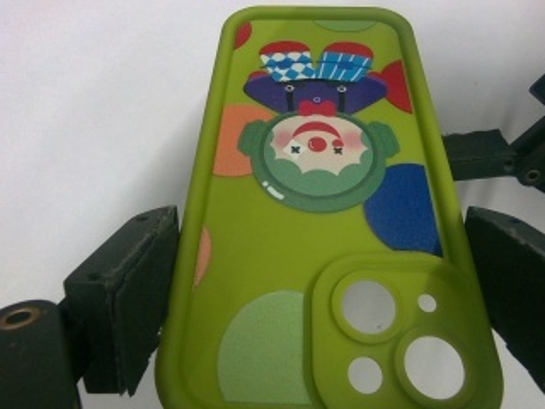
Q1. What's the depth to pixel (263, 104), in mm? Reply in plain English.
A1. In camera coordinates, pixel (263, 104) has a depth of 111 mm.

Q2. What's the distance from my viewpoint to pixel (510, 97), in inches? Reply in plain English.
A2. Pixel (510, 97) sits 9.9 in from the camera.

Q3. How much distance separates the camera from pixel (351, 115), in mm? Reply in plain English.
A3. From the viewpoint of this photo, pixel (351, 115) is 107 mm away.

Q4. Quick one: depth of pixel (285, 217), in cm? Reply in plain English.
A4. Pixel (285, 217) lies at roughly 9.0 cm from the camera.

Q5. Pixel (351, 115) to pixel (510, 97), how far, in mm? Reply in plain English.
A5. The straight-line distance between pixel (351, 115) and pixel (510, 97) is 210 mm.

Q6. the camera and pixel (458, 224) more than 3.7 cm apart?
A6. Yes.

